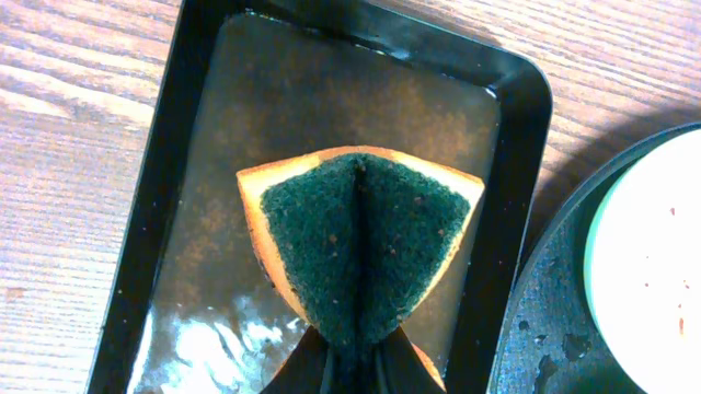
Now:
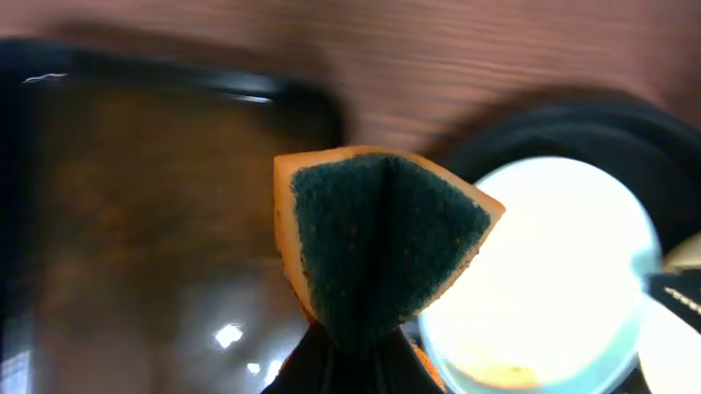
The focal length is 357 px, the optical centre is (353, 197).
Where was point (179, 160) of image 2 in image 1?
[353, 121]
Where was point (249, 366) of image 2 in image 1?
hidden
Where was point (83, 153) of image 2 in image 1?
[261, 98]
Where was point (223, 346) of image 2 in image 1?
hidden
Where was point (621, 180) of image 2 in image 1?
out of view
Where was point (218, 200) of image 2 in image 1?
hidden
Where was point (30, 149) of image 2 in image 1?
[211, 84]
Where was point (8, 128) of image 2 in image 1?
[200, 58]
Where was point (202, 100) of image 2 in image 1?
[385, 64]
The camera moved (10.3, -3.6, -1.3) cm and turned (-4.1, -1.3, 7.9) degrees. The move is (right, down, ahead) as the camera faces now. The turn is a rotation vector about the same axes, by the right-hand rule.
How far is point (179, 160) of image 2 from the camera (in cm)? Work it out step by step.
Match in image 1: (353, 121)
Lens distortion: small
Without the rotation = (353, 121) rotated by (4.1, 1.3, -7.9) degrees = (349, 94)
Parallax in x = 349 - 179 = 170 px
Pixels from centre = 349 - 353 = -4 px
Depth = (focal length * move right - pixels from centre * move ahead) / parallax = (357 * 10.3 - (-4) * (-1.3)) / 170 = (3677.1 - 5.2) / 170 = 3671.9 / 170 = 21.6 cm
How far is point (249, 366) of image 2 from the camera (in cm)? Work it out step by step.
Match in image 1: hidden, so can't triangulate
Estimated depth ~ 23.2 cm
